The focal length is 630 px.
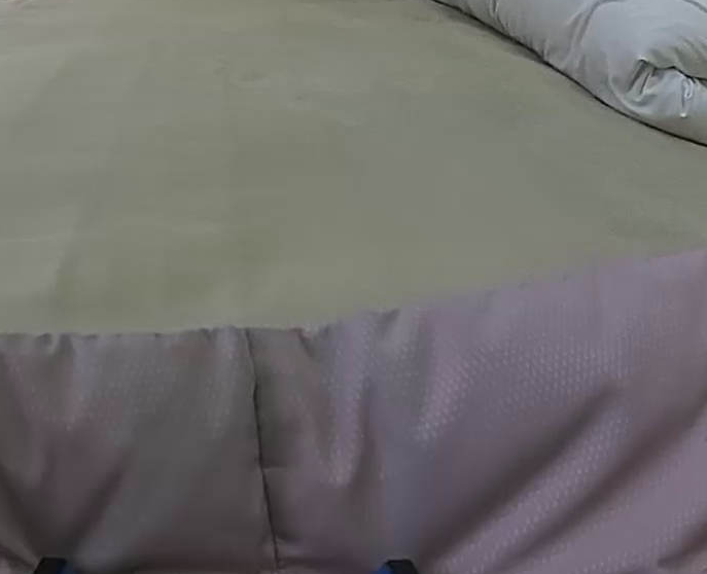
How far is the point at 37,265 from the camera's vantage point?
231mm

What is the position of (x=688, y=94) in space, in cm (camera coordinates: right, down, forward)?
(43.4, -26.1, 70.5)

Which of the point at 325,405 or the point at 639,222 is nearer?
the point at 325,405

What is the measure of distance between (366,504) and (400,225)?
0.696 feet

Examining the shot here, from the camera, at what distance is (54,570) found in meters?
0.093

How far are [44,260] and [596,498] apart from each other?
0.707 feet

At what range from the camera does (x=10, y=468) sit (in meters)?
0.105

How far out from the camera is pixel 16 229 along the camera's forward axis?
24.9cm

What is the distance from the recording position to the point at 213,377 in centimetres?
12.4

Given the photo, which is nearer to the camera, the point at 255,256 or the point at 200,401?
the point at 200,401

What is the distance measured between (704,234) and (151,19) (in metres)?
0.588

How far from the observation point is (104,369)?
0.118 meters

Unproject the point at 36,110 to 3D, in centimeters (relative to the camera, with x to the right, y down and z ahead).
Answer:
(-19.9, -12.5, 36.9)

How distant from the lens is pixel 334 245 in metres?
0.290

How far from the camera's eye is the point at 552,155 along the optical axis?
499mm

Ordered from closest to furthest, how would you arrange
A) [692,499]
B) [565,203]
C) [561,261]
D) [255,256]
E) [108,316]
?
[692,499] < [108,316] < [255,256] < [561,261] < [565,203]

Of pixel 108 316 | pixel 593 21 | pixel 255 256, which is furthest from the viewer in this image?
pixel 593 21

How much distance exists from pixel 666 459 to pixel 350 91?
1.431 feet

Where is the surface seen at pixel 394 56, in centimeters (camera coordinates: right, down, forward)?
(5.3, -25.5, 66.8)

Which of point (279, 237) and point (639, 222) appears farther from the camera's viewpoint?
point (639, 222)

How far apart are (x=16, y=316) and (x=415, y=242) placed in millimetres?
186

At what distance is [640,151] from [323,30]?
378 mm

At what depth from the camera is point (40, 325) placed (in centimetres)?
20.2
